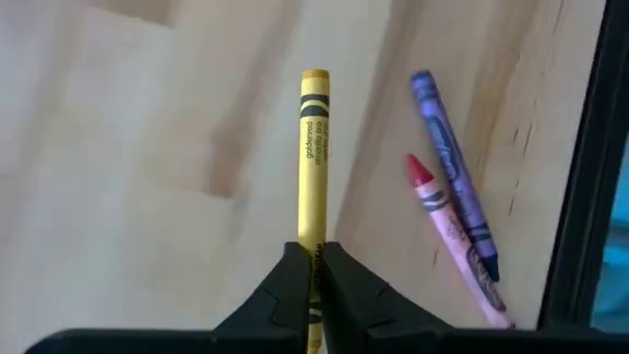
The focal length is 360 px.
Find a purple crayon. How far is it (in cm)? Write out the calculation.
Pixel: (424, 86)
Edge pixels: (418, 71), (495, 281)
Span in pixels = sqrt((495 - 418)**2 + (281 - 71)**2) = 224 px
Real span ~ 9.4 cm
Distance from the camera = focal length * real span / span in pixels = 360 * 9.4 / 224 = 15.1 cm
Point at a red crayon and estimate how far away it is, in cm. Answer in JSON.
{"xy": [434, 197], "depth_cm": 14.6}
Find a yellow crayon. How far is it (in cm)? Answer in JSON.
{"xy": [315, 78], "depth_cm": 10.1}
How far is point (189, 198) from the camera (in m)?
0.142
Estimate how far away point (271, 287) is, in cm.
7.4
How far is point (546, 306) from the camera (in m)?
0.149
